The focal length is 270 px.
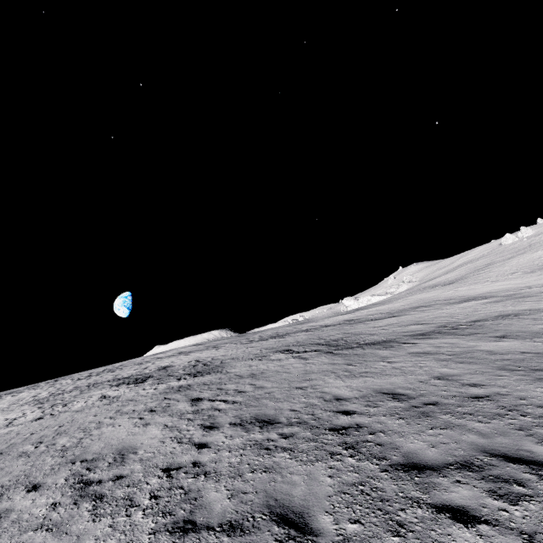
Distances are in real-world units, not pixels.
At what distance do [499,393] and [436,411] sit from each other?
2147mm

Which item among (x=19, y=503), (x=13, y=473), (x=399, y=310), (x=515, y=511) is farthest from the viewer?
(x=399, y=310)

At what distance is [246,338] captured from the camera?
151 feet

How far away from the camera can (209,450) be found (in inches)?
276

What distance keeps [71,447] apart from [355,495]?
378 inches

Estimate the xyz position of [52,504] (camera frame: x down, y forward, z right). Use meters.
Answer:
(5.05, 5.88, -4.75)

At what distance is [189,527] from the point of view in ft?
14.6

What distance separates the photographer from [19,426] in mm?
15125

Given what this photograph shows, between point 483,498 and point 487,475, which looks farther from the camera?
point 487,475

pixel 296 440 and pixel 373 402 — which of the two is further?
pixel 373 402

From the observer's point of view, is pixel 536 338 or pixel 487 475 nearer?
pixel 487 475

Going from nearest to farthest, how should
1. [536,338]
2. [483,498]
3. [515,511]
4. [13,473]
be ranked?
1. [515,511]
2. [483,498]
3. [13,473]
4. [536,338]

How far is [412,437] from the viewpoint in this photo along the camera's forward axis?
6020 mm

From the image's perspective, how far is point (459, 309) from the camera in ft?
85.3

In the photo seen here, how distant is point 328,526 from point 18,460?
1091cm

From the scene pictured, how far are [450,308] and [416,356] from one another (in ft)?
61.1

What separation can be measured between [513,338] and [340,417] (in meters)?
11.3

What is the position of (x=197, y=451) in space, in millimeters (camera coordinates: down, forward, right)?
(4682, 7051, -1928)

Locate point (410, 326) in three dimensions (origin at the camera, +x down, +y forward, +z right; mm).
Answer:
(4469, 22172, 11328)

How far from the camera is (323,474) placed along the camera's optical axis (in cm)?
522

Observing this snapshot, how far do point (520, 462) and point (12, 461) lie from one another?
14082mm

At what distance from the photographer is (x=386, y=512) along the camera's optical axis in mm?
4094

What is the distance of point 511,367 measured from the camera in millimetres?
9406
